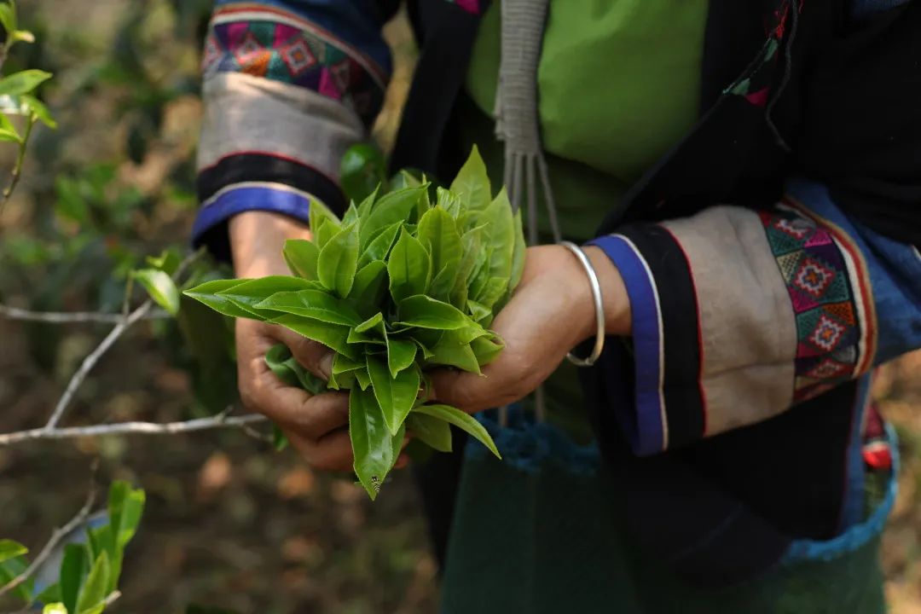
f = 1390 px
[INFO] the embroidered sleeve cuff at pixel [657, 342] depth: 30.1 in
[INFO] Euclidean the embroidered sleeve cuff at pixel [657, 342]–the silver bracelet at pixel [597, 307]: 1.7 in
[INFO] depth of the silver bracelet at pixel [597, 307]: 29.3 in
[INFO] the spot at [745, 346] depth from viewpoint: 30.3 in
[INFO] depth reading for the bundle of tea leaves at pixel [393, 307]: 27.4 in
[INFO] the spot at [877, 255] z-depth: 30.2 in
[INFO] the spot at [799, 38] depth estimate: 28.8 in
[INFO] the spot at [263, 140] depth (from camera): 33.7 in
